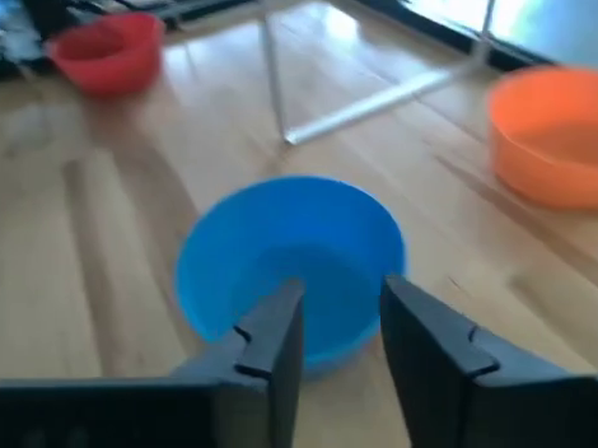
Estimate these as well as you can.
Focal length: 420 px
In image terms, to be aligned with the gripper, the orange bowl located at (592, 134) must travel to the left.
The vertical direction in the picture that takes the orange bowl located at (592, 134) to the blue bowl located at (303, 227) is down.
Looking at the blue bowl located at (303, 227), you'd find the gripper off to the right in this shot.
